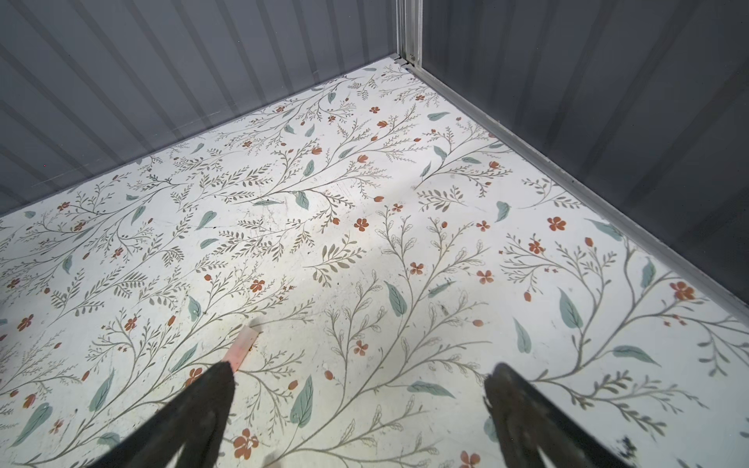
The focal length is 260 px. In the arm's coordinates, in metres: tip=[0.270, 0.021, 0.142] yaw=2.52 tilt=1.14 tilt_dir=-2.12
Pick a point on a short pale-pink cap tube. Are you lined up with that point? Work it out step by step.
Short pale-pink cap tube: at (242, 348)
Spot straight below the gripper: (388, 415)
Gap right in the image ≈ -0.125 m
Gap up in the image ≈ 0.049 m
Image right, in the arm's axes = (cos(yaw), sin(yaw)) = (cos(2.52), sin(2.52)) = (-0.813, 0.582)
Image up, in the arm's axes = (-sin(yaw), cos(yaw)) = (-0.582, -0.813)
Move = gap right * image right + gap up * image up = -0.125 * (-0.813, 0.582) + 0.049 * (-0.582, -0.813) = (0.073, -0.113) m
Goal = tip + move = (0.270, 0.021) + (0.073, -0.113) = (0.343, -0.092) m
Distance to move = sqrt(0.073^2 + (-0.113)^2) = 0.135 m
Lined up (within 0.02 m)? 0.135 >= 0.02, so no
